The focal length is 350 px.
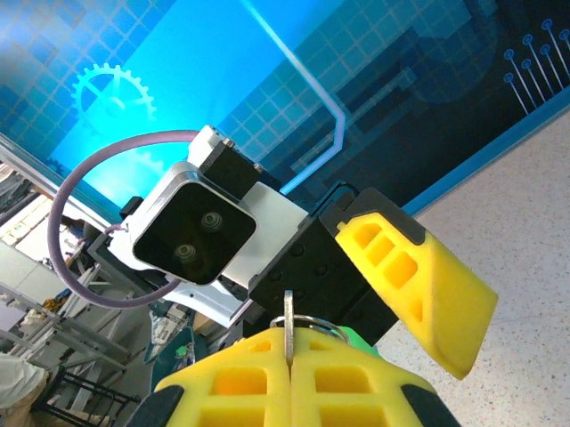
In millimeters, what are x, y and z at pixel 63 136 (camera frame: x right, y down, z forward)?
(-443, -160, 687)

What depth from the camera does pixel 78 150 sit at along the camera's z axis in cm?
70.3

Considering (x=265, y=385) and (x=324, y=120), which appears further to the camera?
(x=324, y=120)

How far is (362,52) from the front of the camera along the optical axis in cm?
63.7

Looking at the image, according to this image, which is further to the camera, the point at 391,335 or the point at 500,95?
the point at 500,95

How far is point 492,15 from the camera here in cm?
61.9

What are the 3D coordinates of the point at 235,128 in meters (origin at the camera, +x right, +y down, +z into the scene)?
(-0.101, -0.177, 0.695)

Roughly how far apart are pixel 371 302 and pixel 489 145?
2.317ft

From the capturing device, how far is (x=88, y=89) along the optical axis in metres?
0.645

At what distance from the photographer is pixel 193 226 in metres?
0.147

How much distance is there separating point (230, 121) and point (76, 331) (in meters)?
3.509

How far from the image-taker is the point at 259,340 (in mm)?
82

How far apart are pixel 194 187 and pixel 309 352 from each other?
0.086 meters

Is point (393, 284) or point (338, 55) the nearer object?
point (393, 284)

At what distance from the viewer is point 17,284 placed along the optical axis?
4160mm

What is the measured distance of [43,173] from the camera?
696 millimetres

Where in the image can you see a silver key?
(288, 322)

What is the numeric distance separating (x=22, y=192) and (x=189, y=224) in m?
6.627
